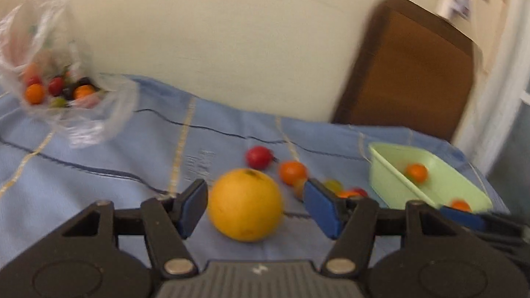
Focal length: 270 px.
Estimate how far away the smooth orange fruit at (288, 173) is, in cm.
31.0
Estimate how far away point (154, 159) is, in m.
0.283
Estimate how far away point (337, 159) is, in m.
0.430
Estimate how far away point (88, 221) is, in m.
0.078
